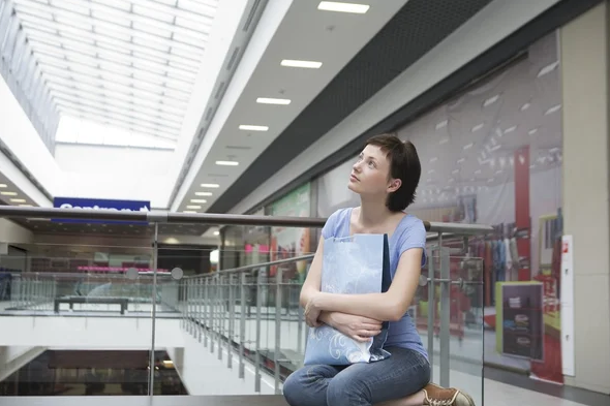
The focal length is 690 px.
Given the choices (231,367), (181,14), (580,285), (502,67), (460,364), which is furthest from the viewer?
(181,14)

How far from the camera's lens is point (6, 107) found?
1683cm

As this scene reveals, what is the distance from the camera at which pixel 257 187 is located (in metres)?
23.1

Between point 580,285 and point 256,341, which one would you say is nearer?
point 256,341

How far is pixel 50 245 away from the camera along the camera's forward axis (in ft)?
12.3

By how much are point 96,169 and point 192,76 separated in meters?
22.3

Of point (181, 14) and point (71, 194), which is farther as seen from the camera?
point (71, 194)

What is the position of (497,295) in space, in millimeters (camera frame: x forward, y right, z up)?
(7721, 2160, -1042)

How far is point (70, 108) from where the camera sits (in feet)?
93.7

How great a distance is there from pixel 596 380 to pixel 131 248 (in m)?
4.41

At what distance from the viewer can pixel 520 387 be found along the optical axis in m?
6.45

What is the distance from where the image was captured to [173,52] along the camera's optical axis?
16.7m

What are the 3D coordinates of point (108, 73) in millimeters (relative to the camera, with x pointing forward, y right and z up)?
(21265, -6066, 3981)

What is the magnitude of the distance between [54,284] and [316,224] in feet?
5.09

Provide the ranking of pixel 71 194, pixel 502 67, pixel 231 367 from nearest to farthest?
1. pixel 231 367
2. pixel 502 67
3. pixel 71 194

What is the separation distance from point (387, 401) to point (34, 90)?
76.9 feet

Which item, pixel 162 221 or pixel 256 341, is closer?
pixel 162 221

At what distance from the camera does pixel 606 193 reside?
610 centimetres

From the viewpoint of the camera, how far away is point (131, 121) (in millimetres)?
28050

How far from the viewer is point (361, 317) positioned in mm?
2121

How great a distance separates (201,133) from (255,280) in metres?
12.8

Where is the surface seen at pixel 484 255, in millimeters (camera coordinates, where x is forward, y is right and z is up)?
(8189, 2131, -626)

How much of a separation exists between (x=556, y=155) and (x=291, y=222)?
13.6 feet
